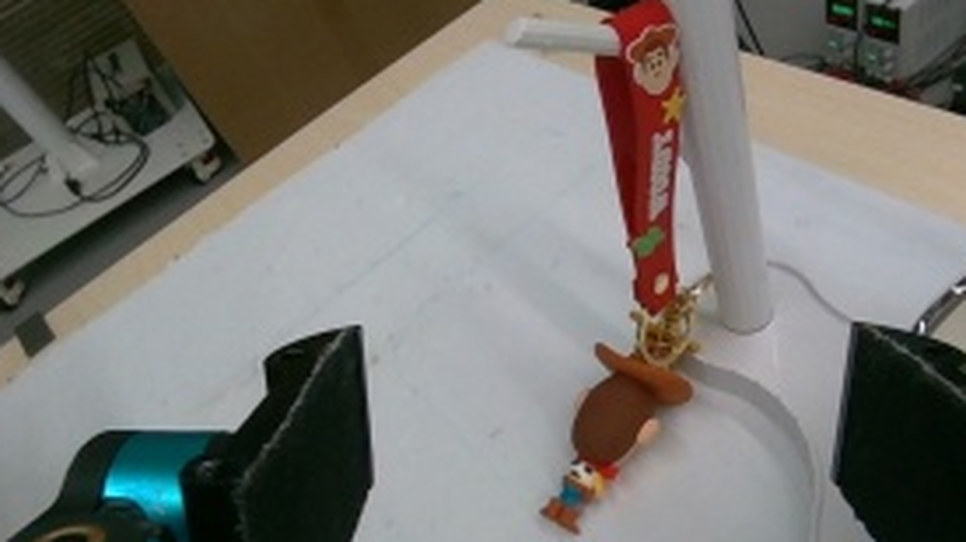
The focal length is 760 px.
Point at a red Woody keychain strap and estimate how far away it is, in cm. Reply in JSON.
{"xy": [642, 89], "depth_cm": 20.2}
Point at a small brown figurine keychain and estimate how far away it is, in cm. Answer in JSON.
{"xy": [642, 389], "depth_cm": 27.8}
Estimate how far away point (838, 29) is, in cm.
130.2
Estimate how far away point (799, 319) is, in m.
0.29
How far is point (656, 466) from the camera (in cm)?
28.3
